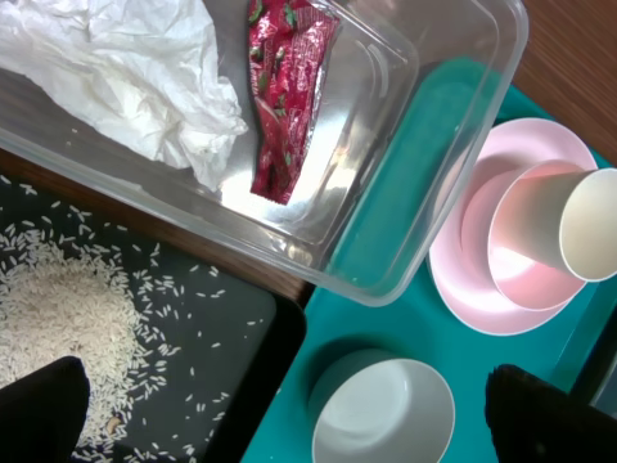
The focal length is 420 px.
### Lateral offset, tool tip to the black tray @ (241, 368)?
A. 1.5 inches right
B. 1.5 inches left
B. 1.5 inches left

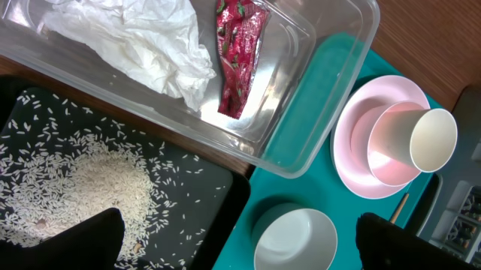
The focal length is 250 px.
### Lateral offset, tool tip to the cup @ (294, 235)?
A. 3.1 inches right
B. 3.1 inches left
A. 3.1 inches right

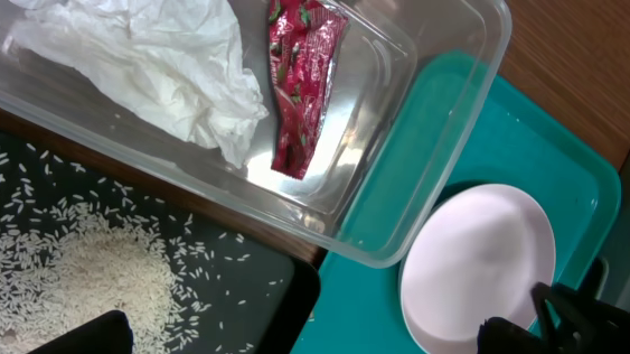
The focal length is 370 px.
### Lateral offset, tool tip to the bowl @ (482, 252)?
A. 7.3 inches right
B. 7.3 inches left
A. 7.3 inches right

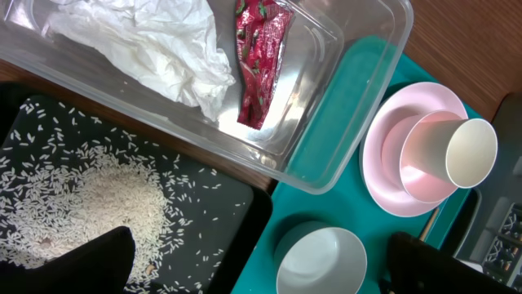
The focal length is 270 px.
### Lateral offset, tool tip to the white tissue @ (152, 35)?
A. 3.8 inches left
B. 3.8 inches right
A. 3.8 inches left

